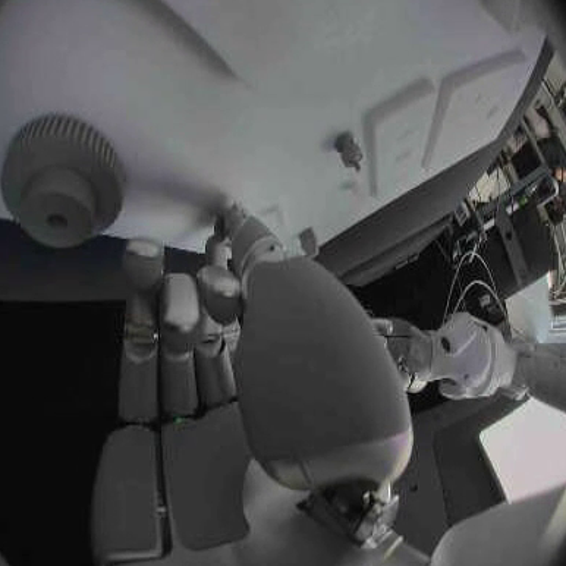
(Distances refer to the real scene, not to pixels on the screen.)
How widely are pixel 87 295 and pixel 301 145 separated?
22.7cm

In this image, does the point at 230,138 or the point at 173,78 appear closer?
the point at 173,78

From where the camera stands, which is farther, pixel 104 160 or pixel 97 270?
pixel 97 270

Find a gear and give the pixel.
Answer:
(62,178)

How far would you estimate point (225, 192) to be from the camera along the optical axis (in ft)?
0.391

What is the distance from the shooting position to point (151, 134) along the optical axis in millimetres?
63

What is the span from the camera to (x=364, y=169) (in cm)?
15.4

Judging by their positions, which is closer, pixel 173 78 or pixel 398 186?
pixel 173 78

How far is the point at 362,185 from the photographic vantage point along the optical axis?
0.584 ft

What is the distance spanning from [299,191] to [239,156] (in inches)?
2.54

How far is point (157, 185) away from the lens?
0.289ft

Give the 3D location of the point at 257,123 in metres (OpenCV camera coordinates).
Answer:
(-0.011, -0.063, 0.085)

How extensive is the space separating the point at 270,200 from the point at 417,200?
0.302 metres

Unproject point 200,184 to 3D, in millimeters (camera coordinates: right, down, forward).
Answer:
(-47, -46, 103)

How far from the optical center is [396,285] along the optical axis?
228.0 centimetres

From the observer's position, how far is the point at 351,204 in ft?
0.679

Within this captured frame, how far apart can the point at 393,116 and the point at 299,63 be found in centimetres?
7.1

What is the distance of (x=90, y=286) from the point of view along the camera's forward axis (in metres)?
0.133
